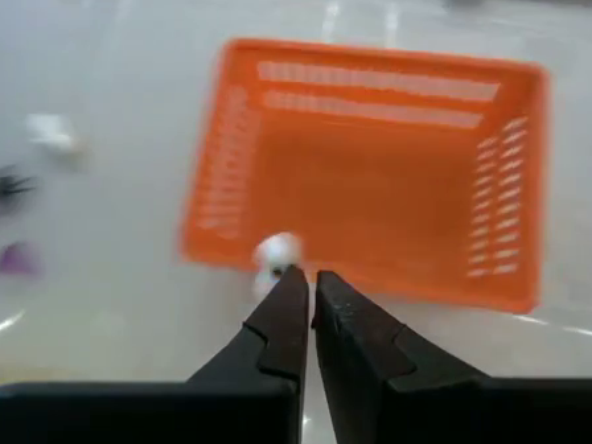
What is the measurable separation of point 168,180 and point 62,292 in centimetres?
9.1

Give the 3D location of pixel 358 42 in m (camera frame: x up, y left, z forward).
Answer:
(0.113, -0.039, 0.272)

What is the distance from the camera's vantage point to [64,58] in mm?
285

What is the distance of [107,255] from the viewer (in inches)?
9.91

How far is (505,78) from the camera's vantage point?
20.3 cm

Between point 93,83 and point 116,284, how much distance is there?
0.14 m

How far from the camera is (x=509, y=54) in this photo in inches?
10.38

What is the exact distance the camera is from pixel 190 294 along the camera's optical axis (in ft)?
0.80

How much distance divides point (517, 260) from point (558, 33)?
163mm

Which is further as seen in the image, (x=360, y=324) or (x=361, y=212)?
(x=361, y=212)

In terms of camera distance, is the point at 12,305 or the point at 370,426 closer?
the point at 370,426

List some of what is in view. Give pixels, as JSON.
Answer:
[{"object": "tiny white trinket", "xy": [279, 255]}]

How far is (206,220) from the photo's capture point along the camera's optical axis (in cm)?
20.8

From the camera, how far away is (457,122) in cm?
24.0

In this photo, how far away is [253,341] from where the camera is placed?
0.07 meters

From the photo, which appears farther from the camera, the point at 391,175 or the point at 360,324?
the point at 391,175

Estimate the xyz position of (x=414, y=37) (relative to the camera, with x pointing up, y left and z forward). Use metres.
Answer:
(0.115, -0.074, 0.271)

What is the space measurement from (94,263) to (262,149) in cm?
12.1
